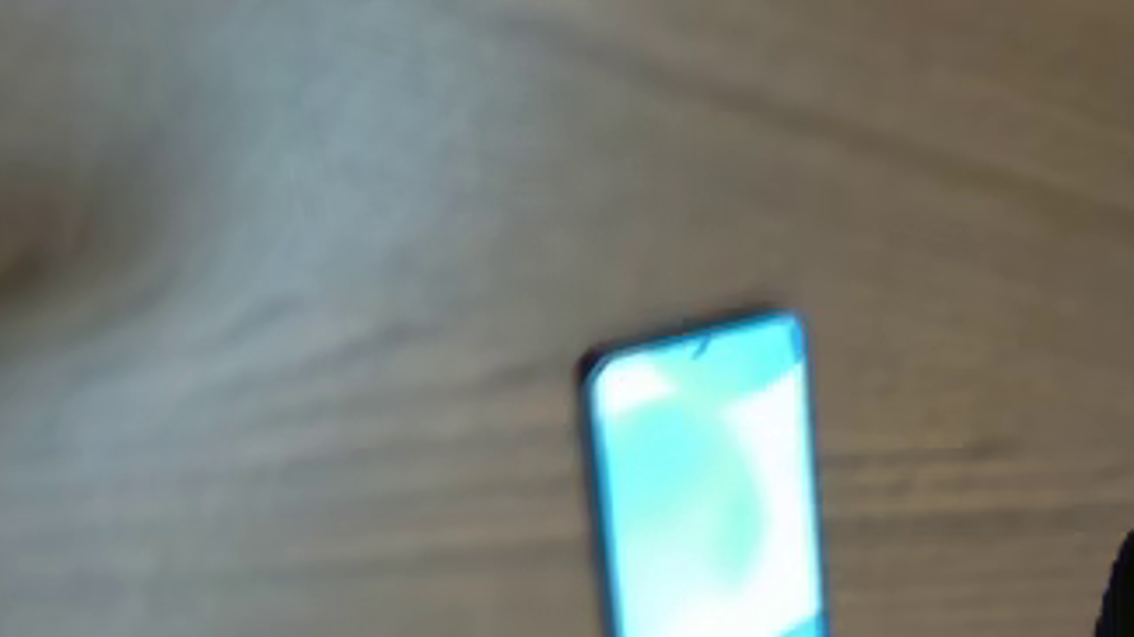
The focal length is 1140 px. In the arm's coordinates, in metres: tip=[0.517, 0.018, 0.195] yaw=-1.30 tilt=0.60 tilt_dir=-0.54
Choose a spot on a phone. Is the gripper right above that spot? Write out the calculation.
Phone: pixel (698, 393)
Spot straight below the gripper: (147, 275)
Error right in the picture ~ 0.153 m
Error up in the picture ~ -0.042 m
Picture right, in the arm's axes = (cos(yaw), sin(yaw)) = (cos(-1.30), sin(-1.30)) = (0.267, -0.964)
Picture up, in the arm's axes = (-sin(yaw), cos(yaw)) = (0.964, 0.267)
Move = error right * picture right + error up * picture up = 0.153 * (0.267, -0.964) + (-0.042) * (0.964, 0.267) = (0.000, -0.159) m
Target = tip + move = (0.517, 0.018) + (0.000, -0.159) = (0.517, -0.141) m
Length of the move = sqrt(0.000**2 + (-0.159)**2) = 0.159 m
Lined up (within 0.02 m)? 0.159 >= 0.02, so no
